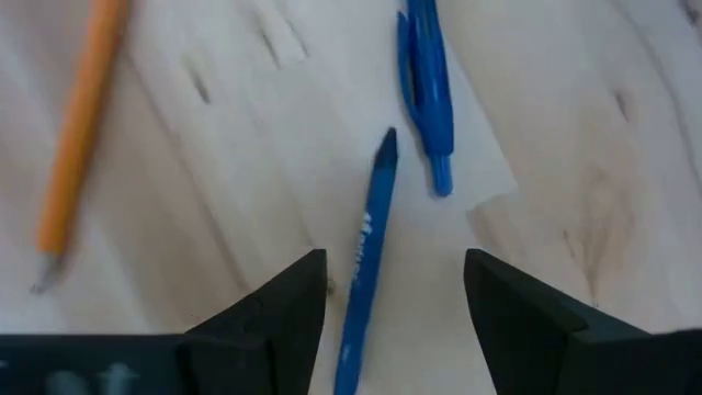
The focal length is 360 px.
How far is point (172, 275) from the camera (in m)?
0.12
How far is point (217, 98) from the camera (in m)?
0.12
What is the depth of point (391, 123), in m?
0.12
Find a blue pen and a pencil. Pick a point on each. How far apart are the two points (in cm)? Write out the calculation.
Blue pen: pixel (420, 40), depth ≈ 11.0 cm
Pencil: pixel (77, 137), depth ≈ 11.1 cm
Difference across the image ≈ 11.2 cm
Depth difference = 11.1 − 11.0 = 0.1 cm
Total distance = √(difference across the image² + depth difference²) = √(11.2² + 0.1²) = 11.2 cm
